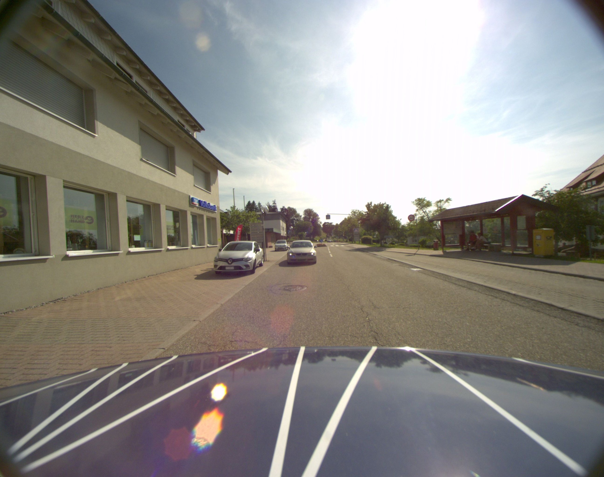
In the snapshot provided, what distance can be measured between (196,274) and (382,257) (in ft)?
40.2

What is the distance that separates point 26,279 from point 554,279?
14171mm

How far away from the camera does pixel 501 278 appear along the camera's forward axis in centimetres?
702

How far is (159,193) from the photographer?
9170 mm

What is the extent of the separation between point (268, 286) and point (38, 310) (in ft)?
18.0

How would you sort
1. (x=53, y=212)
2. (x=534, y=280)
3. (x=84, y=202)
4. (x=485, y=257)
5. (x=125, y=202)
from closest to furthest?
1. (x=53, y=212)
2. (x=534, y=280)
3. (x=125, y=202)
4. (x=84, y=202)
5. (x=485, y=257)

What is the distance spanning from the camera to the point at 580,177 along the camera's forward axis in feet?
113

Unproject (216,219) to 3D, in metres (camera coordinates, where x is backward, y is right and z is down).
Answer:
(-15.00, -6.16, -1.49)

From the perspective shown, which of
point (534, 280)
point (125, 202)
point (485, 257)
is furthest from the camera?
point (485, 257)

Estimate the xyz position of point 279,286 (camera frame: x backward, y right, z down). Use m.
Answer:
(-7.45, -0.82, 1.60)

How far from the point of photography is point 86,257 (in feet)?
20.8

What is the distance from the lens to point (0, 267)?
4.49 m

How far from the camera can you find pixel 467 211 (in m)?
14.0

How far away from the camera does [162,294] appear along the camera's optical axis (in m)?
6.42

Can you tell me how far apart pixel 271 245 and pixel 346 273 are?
110 feet

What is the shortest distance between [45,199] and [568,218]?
1516 inches

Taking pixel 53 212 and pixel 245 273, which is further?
pixel 245 273

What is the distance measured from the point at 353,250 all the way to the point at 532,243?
44.5ft

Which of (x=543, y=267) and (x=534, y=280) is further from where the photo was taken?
(x=543, y=267)

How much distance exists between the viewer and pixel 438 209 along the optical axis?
67826 mm

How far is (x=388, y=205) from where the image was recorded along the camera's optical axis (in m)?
26.9

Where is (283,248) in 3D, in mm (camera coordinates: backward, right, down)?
(-27497, -2530, 999)

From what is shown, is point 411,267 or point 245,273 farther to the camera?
point 411,267
